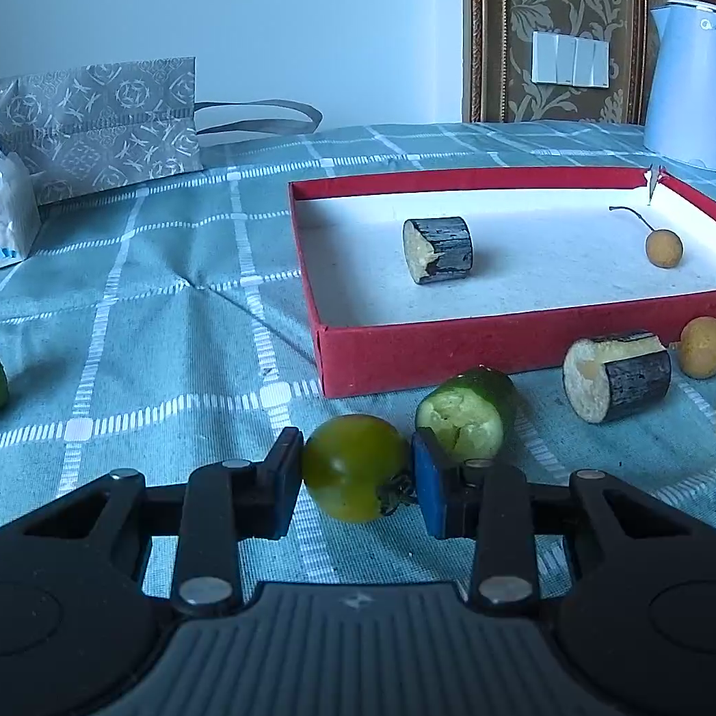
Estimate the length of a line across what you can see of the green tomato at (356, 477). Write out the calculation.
Real size ≈ 3.1 cm
Edge pixels: (354, 413), (358, 523)
Size in pixels = √((358 - 354)² + (523 - 413)²) = 110 px
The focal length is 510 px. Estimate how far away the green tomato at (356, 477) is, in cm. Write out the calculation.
Distance = focal length · real size / size in pixels = 510 · 3.1 / 110 = 14.4 cm
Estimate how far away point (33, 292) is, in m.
0.28
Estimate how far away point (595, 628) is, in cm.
4.9
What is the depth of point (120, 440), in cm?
18.5
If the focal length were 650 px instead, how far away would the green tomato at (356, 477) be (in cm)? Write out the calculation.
Distance = focal length · real size / size in pixels = 650 · 3.1 / 110 = 18.3 cm
